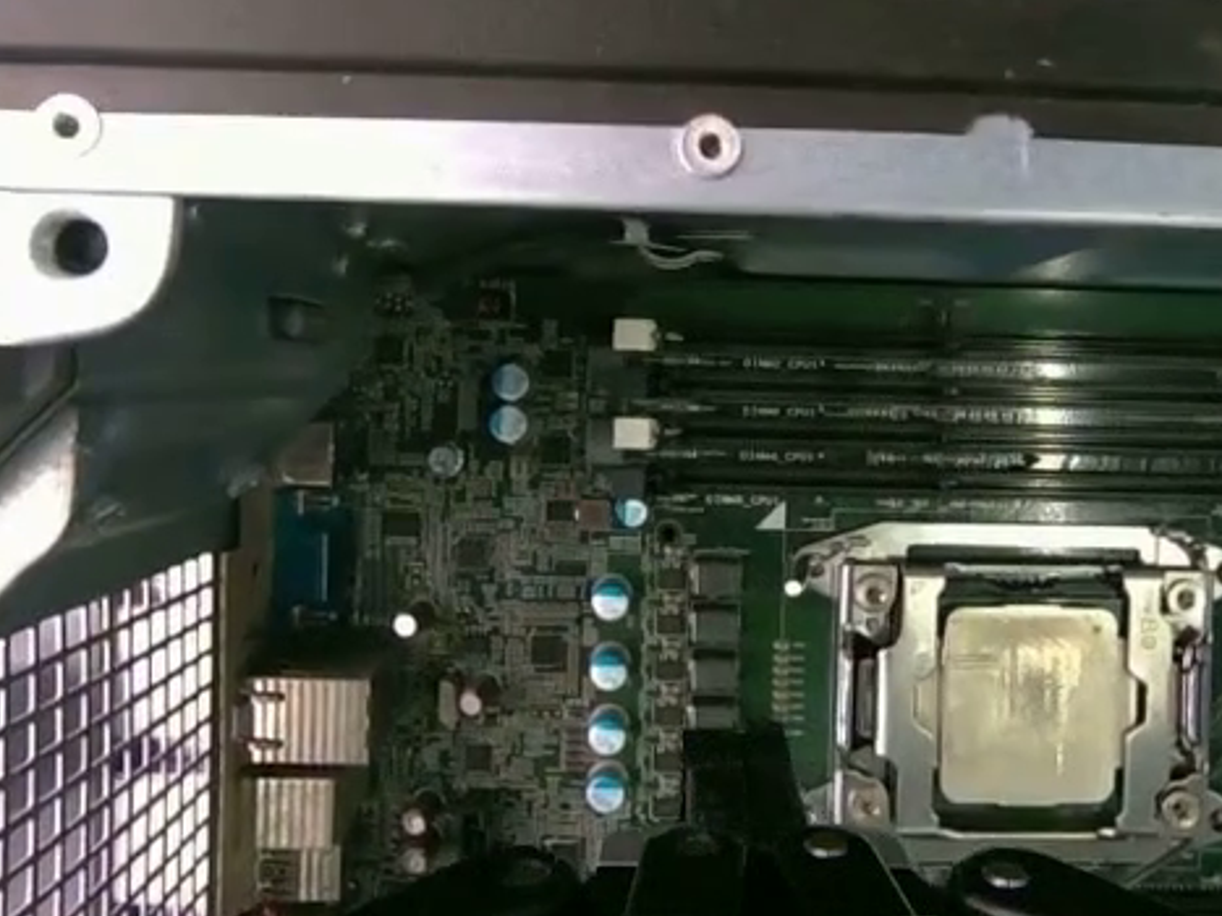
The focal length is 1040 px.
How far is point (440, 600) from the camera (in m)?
0.23
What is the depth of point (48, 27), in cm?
7.9
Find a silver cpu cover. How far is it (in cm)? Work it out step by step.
Pixel: (1021, 666)
Opposite edges: (836, 694), (1210, 694)
Size in pixels = 1210 - 836 = 374 px
Real size ≈ 8.3 cm
Distance = focal length * real size / size in pixels = 1040 * 8.3 / 374 = 23.1 cm
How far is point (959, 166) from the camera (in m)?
0.08
